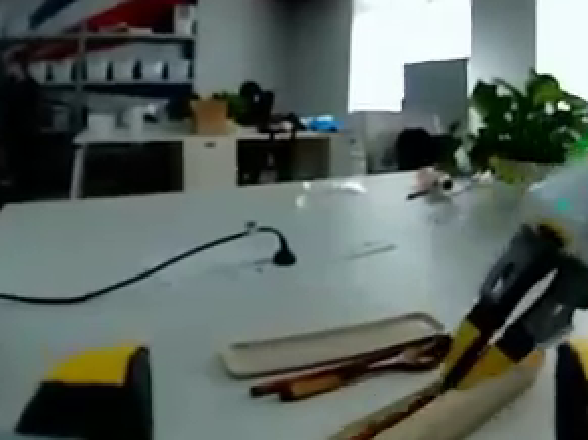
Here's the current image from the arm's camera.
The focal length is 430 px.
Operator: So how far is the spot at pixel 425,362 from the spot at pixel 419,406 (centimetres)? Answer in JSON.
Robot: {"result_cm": 8.5}
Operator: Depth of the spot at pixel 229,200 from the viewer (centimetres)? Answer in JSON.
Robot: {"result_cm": 104.6}
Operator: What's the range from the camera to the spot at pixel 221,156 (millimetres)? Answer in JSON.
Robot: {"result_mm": 2953}
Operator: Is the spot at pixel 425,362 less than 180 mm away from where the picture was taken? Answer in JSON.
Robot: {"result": false}
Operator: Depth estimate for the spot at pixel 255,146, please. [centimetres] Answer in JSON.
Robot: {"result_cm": 346.6}
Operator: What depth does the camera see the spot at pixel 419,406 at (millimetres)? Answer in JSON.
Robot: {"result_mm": 308}
